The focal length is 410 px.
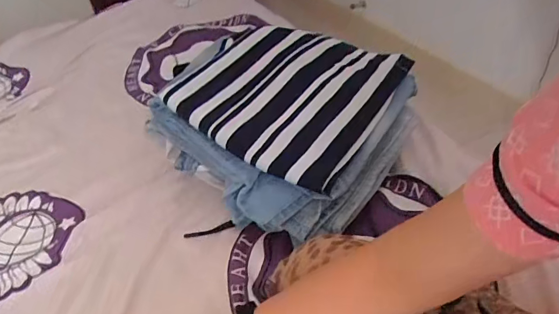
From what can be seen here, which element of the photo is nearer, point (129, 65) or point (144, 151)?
point (144, 151)

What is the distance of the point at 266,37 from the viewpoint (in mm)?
631

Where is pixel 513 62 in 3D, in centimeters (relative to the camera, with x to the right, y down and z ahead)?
(63.8, -25.7, 113.0)

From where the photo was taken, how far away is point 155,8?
40.74 inches

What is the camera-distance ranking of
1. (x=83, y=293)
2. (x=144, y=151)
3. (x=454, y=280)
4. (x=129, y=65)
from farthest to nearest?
1. (x=129, y=65)
2. (x=144, y=151)
3. (x=83, y=293)
4. (x=454, y=280)

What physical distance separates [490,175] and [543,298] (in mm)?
274

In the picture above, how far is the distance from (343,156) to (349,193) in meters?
0.051

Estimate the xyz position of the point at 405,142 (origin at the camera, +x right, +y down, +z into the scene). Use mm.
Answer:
(177, -20, 584)

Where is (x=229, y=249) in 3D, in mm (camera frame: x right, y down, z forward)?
(-67, 125, 561)

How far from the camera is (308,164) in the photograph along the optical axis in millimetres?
529

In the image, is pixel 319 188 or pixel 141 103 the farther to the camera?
pixel 141 103

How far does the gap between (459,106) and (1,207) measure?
45.42 inches

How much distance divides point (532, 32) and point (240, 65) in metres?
0.874

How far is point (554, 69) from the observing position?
1.186 m

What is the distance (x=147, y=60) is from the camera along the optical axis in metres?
0.859

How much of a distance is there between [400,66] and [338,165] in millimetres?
187

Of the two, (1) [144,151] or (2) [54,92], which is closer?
(1) [144,151]

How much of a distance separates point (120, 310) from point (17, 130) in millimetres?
439

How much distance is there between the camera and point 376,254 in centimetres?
39.0

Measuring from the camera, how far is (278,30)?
0.636 m

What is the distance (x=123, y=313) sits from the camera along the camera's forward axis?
50.5 cm

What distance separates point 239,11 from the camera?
1.000 meters

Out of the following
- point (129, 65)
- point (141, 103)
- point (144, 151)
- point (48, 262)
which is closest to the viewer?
point (48, 262)
